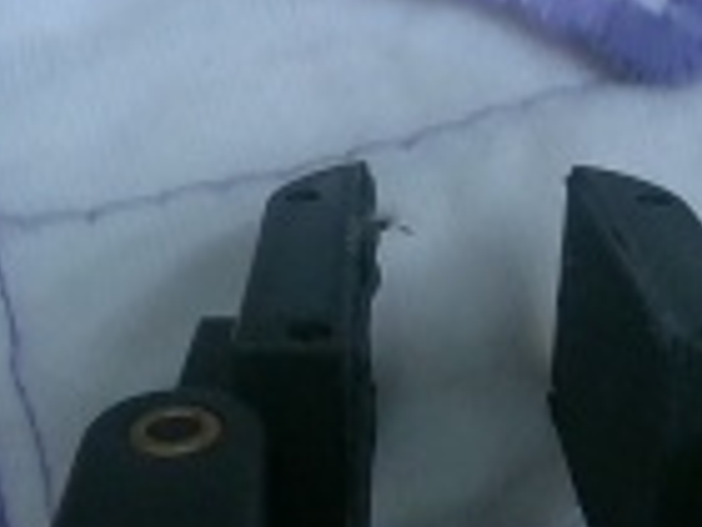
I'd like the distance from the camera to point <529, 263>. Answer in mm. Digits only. 105
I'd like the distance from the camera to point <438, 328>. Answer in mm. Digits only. 102
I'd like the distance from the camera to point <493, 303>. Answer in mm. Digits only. 103
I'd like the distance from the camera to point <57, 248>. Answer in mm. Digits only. 109
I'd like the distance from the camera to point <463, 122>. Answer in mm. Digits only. 121
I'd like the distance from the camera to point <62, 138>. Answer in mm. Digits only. 119
